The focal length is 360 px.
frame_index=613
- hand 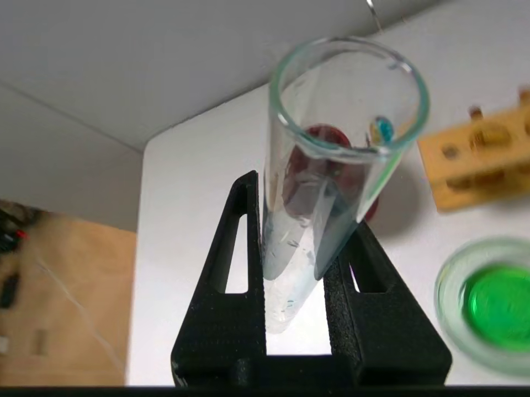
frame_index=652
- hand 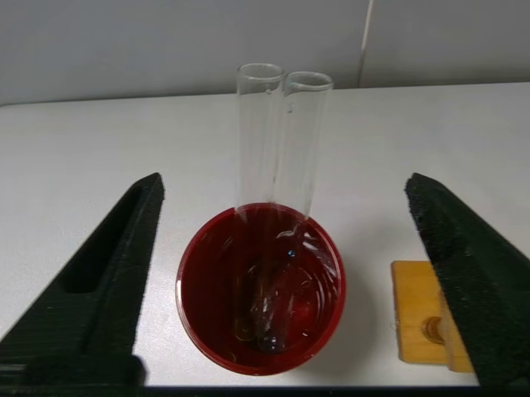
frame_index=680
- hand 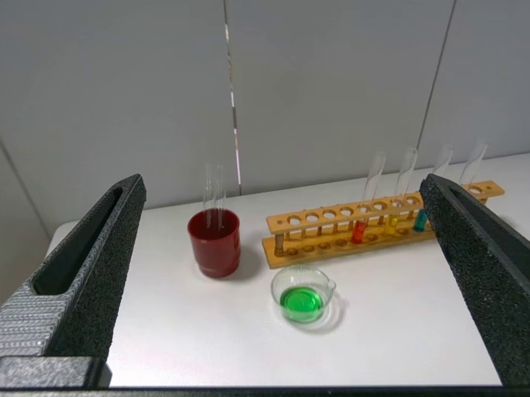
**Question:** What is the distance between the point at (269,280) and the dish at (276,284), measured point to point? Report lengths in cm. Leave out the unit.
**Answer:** 1.7

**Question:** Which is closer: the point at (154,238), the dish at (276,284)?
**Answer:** dish at (276,284)

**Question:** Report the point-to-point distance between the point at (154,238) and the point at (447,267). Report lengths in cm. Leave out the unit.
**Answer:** 50.9

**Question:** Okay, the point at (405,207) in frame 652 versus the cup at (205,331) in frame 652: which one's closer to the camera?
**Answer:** cup at (205,331) in frame 652

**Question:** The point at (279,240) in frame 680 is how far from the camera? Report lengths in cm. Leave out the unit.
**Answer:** 59.0

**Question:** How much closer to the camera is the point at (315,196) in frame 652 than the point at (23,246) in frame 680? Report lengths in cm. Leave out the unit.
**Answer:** 46.2

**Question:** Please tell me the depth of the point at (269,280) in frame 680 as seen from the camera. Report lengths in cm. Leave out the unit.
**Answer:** 57.4

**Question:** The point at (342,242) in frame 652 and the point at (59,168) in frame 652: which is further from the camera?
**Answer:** point at (59,168) in frame 652

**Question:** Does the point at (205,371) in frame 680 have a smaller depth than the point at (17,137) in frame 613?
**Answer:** yes

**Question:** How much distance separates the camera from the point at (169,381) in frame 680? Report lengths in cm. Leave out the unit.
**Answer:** 44.9

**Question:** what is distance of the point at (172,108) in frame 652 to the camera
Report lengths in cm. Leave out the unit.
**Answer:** 33.8

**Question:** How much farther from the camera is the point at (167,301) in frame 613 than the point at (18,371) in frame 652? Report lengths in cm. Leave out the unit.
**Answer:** 39.5

